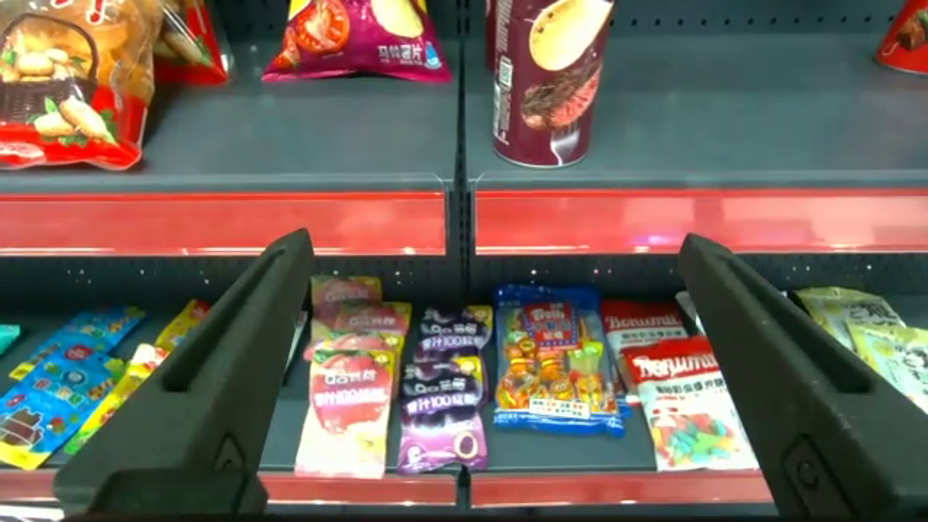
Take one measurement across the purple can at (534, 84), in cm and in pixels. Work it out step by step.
Actual span ≈ 6.1 cm
Endpoints: (495, 84), (599, 84)
Span in pixels = 599 − 495 = 104 px
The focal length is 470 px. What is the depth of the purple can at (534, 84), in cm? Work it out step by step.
Depth = focal length × actual span / span in pixels = 470 × 6.1 / 104 = 27.6 cm
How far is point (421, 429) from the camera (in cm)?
57.7
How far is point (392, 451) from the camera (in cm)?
56.9
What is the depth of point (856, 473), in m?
0.069
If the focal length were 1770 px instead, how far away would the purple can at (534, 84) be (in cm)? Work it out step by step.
Depth = focal length × actual span / span in pixels = 1770 × 6.1 / 104 = 103.8 cm
